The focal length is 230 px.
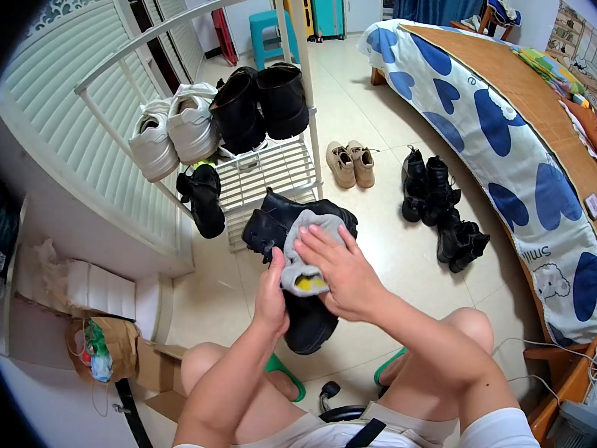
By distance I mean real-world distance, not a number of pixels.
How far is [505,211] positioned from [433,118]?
0.520 m

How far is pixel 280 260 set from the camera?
1.025ft

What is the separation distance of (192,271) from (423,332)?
0.827 m

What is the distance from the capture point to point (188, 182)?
0.490 metres

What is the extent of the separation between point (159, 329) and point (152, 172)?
67.0 centimetres

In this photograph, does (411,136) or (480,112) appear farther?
(411,136)

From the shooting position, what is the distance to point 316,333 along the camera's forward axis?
1.067 feet

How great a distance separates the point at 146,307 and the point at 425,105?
145.8 centimetres

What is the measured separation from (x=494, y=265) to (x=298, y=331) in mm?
856

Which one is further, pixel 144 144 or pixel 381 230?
pixel 381 230

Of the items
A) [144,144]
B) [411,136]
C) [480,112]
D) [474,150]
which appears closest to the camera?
[144,144]

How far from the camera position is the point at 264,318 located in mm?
286

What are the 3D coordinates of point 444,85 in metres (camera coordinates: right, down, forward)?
(0.591, -0.587, 0.683)

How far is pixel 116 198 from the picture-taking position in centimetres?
51.0

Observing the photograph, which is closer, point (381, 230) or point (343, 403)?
point (343, 403)

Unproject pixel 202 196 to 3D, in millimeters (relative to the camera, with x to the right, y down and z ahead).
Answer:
(-228, -64, 507)

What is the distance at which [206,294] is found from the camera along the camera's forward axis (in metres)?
0.806

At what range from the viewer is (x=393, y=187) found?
2.905 feet

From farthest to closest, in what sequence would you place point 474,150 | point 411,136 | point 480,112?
point 411,136 → point 474,150 → point 480,112

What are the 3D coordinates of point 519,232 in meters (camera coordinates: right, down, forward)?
(0.785, 0.029, 0.533)

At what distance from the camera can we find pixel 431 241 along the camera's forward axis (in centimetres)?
77.3

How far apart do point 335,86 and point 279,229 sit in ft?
4.489

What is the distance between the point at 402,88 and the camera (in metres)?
0.924
